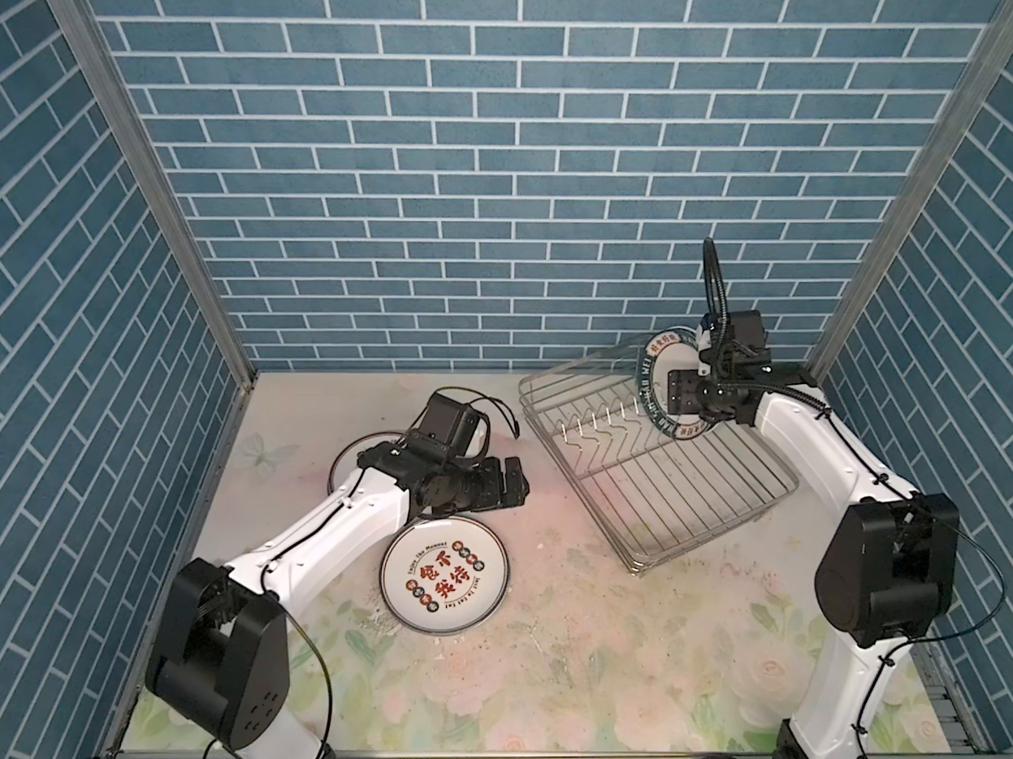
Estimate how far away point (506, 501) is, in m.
0.774
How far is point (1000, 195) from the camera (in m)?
0.811
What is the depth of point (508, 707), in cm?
82.5
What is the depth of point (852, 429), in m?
1.152
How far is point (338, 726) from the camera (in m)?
0.813
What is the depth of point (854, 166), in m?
0.943
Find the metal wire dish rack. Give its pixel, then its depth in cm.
(654, 492), 103.2 cm
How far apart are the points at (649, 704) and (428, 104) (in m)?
0.907
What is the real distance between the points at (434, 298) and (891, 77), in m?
0.780
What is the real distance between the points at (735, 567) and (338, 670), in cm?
62.9
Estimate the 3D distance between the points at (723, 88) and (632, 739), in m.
0.913
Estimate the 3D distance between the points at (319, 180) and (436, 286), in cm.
26.4
